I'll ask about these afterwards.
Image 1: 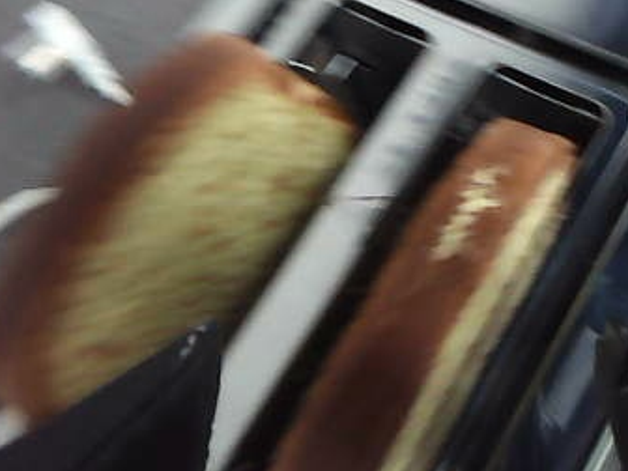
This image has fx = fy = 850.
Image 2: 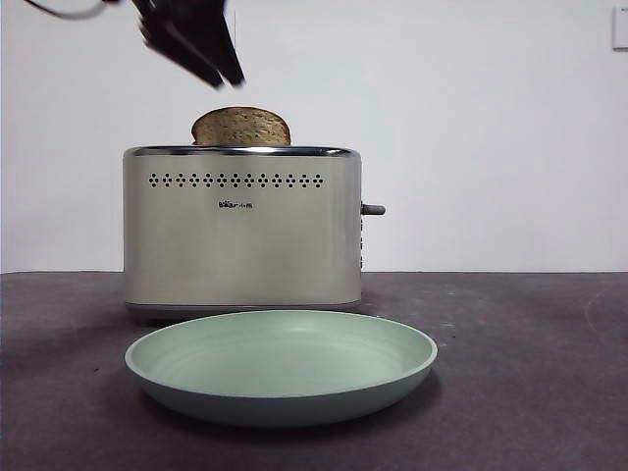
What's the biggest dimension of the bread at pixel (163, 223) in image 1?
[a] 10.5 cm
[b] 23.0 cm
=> a
